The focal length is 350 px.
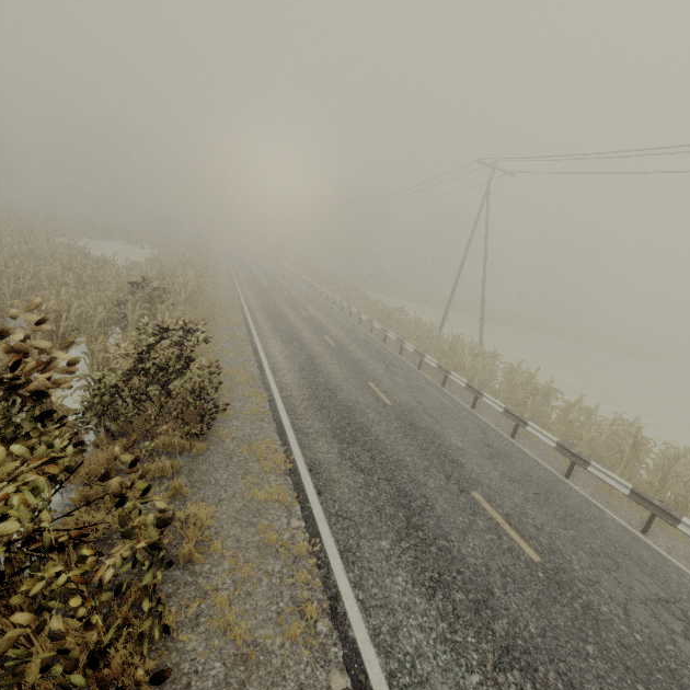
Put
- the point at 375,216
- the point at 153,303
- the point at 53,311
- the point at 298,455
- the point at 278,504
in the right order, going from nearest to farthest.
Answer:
the point at 278,504
the point at 298,455
the point at 53,311
the point at 153,303
the point at 375,216

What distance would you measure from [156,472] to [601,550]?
8699 millimetres

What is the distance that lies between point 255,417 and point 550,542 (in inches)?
276

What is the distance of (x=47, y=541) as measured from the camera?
2633mm

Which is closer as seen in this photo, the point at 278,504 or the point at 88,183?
the point at 278,504

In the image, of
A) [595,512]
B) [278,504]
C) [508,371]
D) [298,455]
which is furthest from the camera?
[508,371]

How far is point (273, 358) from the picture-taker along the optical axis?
43.6 ft

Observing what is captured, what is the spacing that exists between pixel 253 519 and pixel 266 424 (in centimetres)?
317

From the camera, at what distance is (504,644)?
4637mm

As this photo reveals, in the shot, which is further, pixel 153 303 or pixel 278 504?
pixel 153 303

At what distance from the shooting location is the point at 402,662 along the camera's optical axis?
13.8ft

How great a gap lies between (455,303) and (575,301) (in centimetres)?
3415

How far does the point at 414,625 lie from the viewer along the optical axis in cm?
465

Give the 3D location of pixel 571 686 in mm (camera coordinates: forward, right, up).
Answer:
(4307, 2774, -4185)

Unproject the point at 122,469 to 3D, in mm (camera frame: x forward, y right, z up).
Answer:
(6458, -4095, -2281)

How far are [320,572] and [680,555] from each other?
8299 mm

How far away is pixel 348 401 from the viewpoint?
10904 millimetres

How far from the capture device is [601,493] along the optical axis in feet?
31.3

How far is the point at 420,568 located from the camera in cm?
551

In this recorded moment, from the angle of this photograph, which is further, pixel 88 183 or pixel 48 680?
pixel 88 183

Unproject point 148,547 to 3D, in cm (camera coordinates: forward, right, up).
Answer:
(299, -167, -171)

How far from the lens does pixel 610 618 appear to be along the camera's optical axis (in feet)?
17.7

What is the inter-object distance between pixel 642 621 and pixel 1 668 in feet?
27.7
